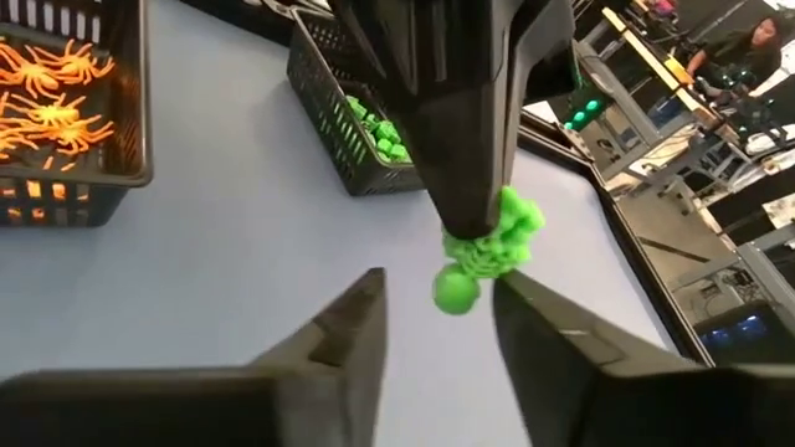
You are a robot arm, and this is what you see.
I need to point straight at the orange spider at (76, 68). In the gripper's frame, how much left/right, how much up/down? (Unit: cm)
The alignment correction needed for the orange spider at (76, 68) in gripper coordinates is 18.7 cm left and 5.6 cm up.

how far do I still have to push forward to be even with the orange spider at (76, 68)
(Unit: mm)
About 139 mm, forward only.

